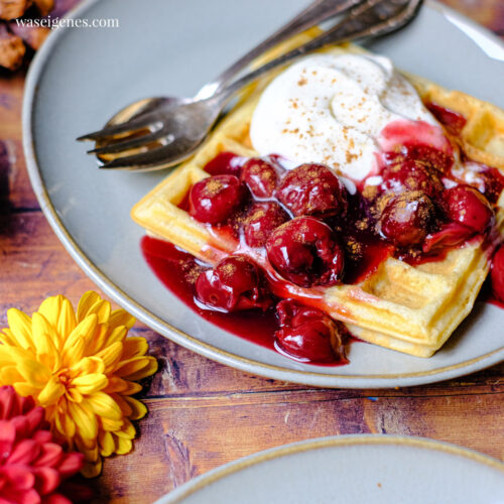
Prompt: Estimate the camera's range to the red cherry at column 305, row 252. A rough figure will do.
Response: 9 inches.

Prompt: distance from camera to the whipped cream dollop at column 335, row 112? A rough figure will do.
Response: 11 inches.

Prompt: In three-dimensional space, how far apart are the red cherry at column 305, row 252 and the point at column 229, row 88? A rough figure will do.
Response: 3 inches.

